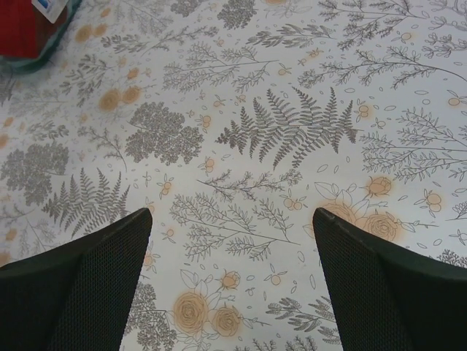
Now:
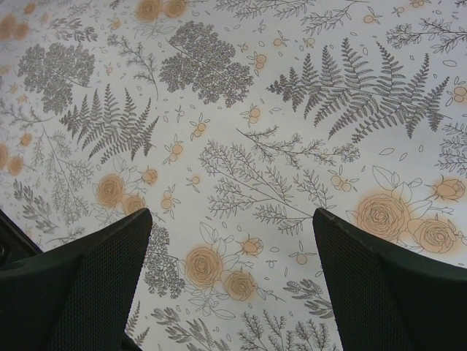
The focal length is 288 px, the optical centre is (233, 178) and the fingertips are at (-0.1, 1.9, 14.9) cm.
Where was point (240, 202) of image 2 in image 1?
[212, 242]
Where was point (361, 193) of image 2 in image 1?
[311, 208]
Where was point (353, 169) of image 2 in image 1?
[299, 189]
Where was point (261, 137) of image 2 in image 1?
[219, 182]
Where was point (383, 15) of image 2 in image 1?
[292, 67]
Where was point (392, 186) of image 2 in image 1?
[334, 195]
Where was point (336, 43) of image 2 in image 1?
[262, 94]
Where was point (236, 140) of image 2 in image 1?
[199, 189]
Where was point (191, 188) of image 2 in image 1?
[167, 241]
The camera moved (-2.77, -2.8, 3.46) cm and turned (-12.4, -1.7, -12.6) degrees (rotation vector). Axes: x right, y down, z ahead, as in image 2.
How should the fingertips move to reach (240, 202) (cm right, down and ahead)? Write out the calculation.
In image 1: (212, 242)
Lens distortion: small
Without the rotation = (212, 242) rotated by (12.4, 1.7, 12.6) degrees = (215, 174)
Disparity in y = 174 − 202 = -28 px
Pixels from centre = 174 − 178 = -4 px
Depth = (focal length × move down − pixels from centre × move ahead) / disparity = (288 × (-2.8) − (-4) × 3.46) / (-28) = (-806.4 − (-13.84)) / (-28) = -792.56 / (-28) = 28.3 cm
Right of the camera = (x − centre x) × depth / focal length = (240 − 233) × 28.3 / 288 = 0.7 cm
Down from the camera = (y − centre y) × depth / focal length = (202 − 178) × 28.3 / 288 = 2.4 cm
Offset = (right, down, depth) − fingertips = (0.7, 2.4, 28.3) − (-0.1, 1.9, 14.9) = (0.8, 0.5, 13.4) cm
Between the fingers? no
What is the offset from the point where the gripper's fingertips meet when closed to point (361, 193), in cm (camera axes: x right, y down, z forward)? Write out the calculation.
In image 1: (311, 208)
Lens distortion: small
Without the rotation = (311, 208) rotated by (12.4, 1.7, 12.6) degrees = (318, 163)
Disparity in x = 318 − 361 = -43 px
Pixels from centre = 318 − 233 = 85 px
Depth = (focal length × move right − pixels from centre × move ahead) / disparity = (288 × (-2.77) − 85 × 3.46) / (-43) = (-797.76 − 294.1) / (-43) = -1091.86 / (-43) = 25.4 cm
Right of the camera = (x − centre x) × depth / focal length = (361 − 233) × 25.4 / 288 = 11.3 cm
Down from the camera = (y − centre y) × depth / focal length = (193 − 178) × 25.4 / 288 = 1.3 cm
Offset = (right, down, depth) − fingertips = (11.3, 1.3, 25.4) − (-0.1, 1.9, 14.9) = (11.4, -0.6, 10.5) cm
Between the fingers? no
